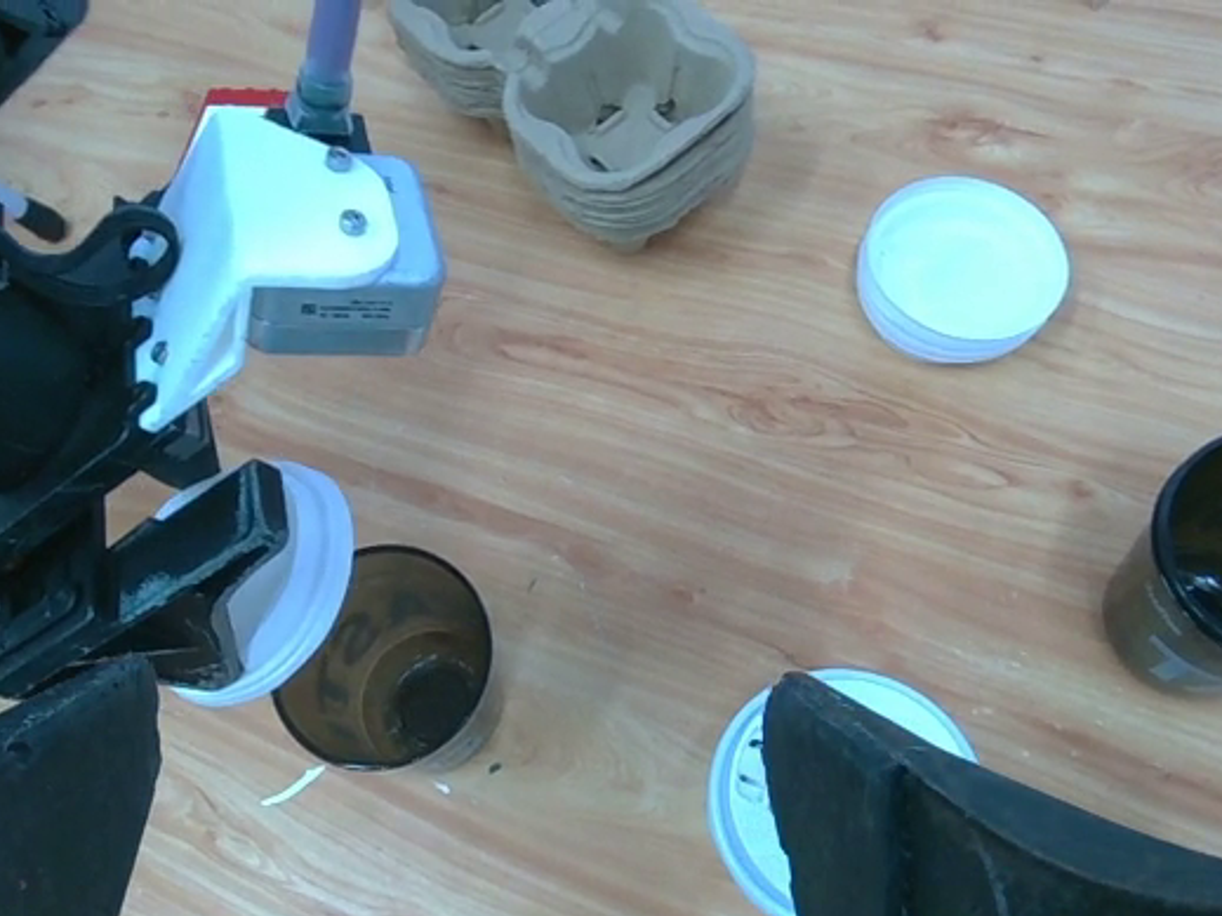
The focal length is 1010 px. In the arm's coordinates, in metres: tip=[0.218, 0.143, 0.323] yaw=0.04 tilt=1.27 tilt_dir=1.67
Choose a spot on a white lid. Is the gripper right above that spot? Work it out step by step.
White lid: pixel (961, 260)
Going straight down, the gripper lands at: (617, 869)
Gap right in the picture ~ 0.176 m
Gap up in the picture ~ 0.269 m
Picture right, in the arm's axes = (cos(yaw), sin(yaw)) = (cos(0.04), sin(0.04)) = (0.999, 0.040)
Picture up, in the arm's axes = (-sin(yaw), cos(yaw)) = (-0.040, 0.999)
Move = gap right * picture right + gap up * picture up = 0.176 * (0.999, 0.040) + 0.269 * (-0.040, 0.999) = (0.165, 0.276) m
Goal = tip + move = (0.218, 0.143) + (0.165, 0.276) = (0.383, 0.419) m
Length of the move = sqrt(0.165**2 + 0.276**2) = 0.322 m
Lined up (within 0.02 m)? 0.322 >= 0.02, so no
